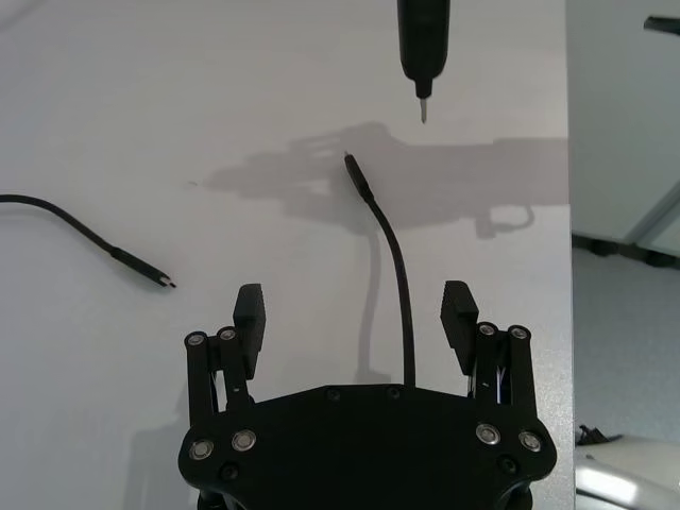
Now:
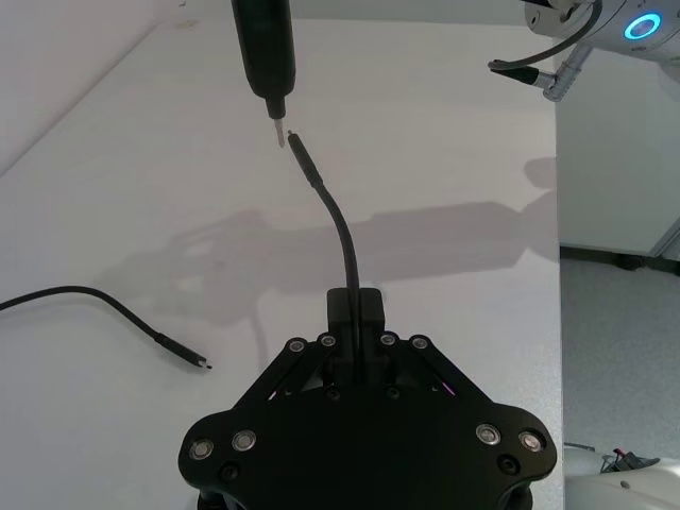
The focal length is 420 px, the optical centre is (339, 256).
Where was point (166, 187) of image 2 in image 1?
[134, 100]
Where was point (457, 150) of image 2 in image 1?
[460, 84]
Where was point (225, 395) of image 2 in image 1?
[192, 322]
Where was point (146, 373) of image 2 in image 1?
[97, 290]
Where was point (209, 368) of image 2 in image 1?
[173, 286]
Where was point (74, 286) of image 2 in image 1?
[18, 195]
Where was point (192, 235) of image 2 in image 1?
[162, 150]
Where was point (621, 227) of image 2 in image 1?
[599, 213]
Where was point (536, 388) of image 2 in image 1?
[542, 325]
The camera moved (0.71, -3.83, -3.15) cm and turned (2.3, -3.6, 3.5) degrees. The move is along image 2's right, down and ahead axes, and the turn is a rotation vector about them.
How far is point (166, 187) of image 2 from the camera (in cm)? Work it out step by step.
Same point in image 1: (134, 100)
Lens distortion: small
Without the rotation = (134, 100) rotated by (-2.3, 3.6, -3.5) degrees = (160, 134)
Disparity in y = 134 − 187 = -53 px
Pixels from centre = 134 − 256 = -122 px
Depth = (focal length × move down − pixels from centre × move ahead) / disparity = (420 × (-3.83) − (-122) × (-3.15)) / (-53) = (-1608.6 − 384.3) / (-53) = -1992.9 / (-53) = 37.6 cm
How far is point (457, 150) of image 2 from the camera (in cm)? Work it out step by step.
Same point in image 1: (460, 84)
Lens distortion: small
Without the rotation = (460, 84) rotated by (-2.3, 3.6, -3.5) degrees = (477, 92)
Disparity in y = 92 − 150 = -58 px
Pixels from centre = 92 − 256 = -164 px
Depth = (focal length × move down − pixels from centre × move ahead) / disparity = (420 × (-3.83) − (-164) × (-3.15)) / (-58) = (-1608.6 − 516.6) / (-58) = -2125.2 / (-58) = 36.6 cm
